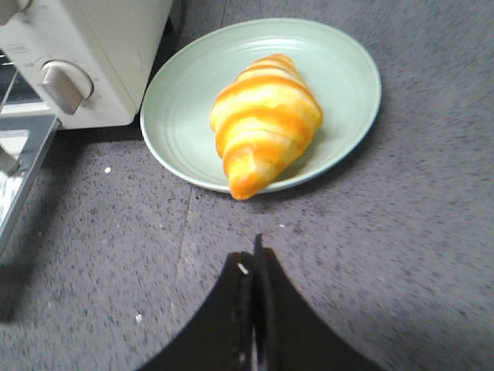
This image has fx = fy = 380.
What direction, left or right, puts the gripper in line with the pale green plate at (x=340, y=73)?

right

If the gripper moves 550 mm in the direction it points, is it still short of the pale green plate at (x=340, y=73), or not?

no

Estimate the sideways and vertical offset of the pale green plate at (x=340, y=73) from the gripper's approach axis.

right 78 mm, up 39 mm

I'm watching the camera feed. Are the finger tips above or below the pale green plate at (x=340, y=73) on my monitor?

below

